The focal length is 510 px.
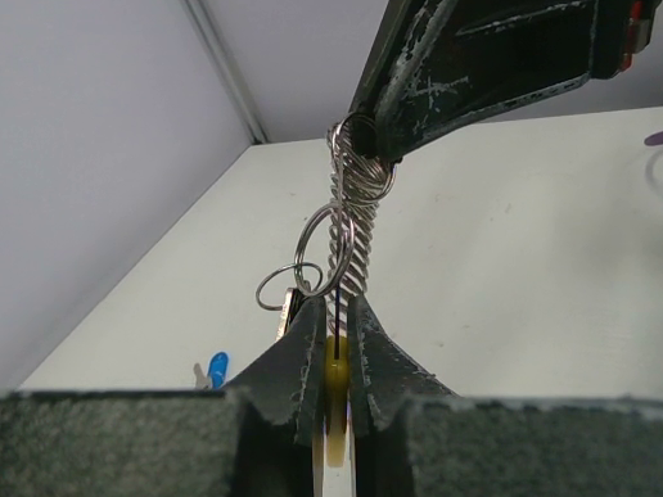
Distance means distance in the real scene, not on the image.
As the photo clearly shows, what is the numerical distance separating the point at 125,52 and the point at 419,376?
2.721 feet

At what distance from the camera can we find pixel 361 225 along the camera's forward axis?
13.8 centimetres

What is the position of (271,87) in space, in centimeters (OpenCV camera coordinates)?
(-11.1, -29.9, 93.6)

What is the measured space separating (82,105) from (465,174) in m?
0.55

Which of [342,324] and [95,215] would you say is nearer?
[342,324]

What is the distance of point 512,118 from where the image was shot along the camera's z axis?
728 millimetres

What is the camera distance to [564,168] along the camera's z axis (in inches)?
22.89

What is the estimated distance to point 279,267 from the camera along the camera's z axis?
635 mm

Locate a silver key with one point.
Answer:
(287, 310)

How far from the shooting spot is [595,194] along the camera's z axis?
53.1 centimetres

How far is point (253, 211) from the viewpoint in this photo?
2.531 feet

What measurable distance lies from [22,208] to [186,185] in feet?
0.90

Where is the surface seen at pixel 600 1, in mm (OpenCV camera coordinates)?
(79, -72, 143)

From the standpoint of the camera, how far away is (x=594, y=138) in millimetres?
607

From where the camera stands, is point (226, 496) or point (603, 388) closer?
point (226, 496)

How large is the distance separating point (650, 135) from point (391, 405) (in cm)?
63.4

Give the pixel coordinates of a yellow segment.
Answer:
(338,370)

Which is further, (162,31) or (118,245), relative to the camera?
(162,31)

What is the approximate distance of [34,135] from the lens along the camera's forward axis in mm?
668

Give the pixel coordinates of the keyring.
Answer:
(348, 221)
